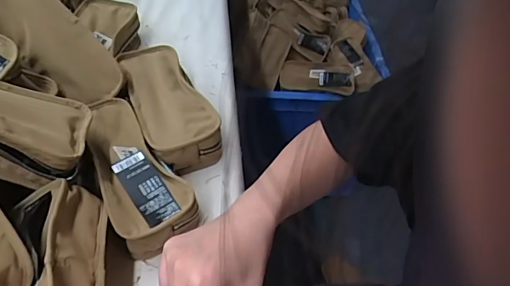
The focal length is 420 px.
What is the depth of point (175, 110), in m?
0.507
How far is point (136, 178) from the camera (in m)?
0.430
